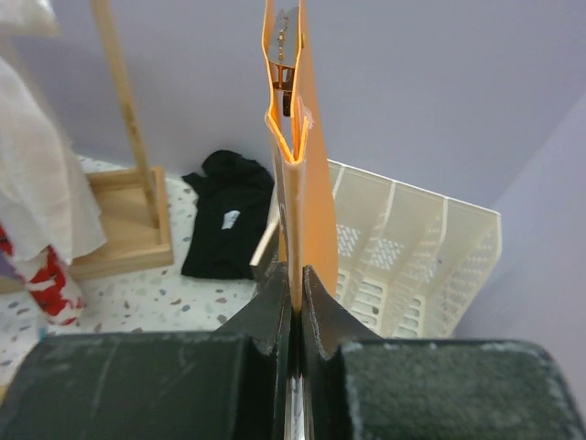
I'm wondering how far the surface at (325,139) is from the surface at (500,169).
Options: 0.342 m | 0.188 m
0.342 m
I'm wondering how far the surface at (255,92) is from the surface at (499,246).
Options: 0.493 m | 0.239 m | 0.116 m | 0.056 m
0.493 m
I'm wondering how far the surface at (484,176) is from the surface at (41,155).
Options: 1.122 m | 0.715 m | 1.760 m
0.715 m
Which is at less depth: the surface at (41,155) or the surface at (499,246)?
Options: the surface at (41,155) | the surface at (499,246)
the surface at (41,155)
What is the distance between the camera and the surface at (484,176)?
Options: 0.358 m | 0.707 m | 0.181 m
0.707 m
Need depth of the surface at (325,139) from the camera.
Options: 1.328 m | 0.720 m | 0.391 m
0.720 m
